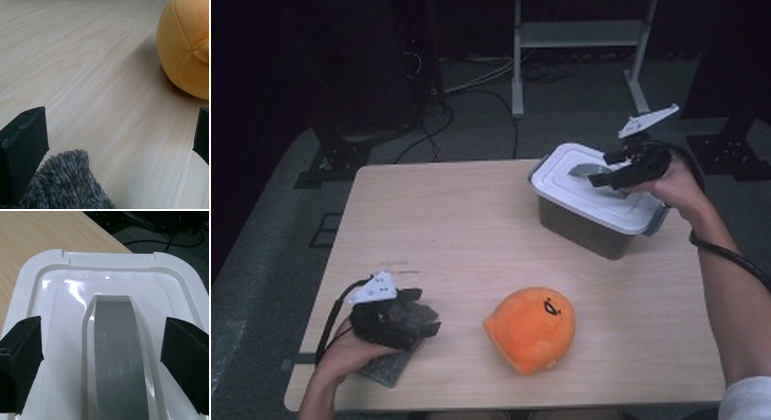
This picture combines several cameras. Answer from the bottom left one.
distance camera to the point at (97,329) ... 12.0 centimetres
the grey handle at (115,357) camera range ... 11.1 centimetres
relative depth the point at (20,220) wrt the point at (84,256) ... 23.3 centimetres
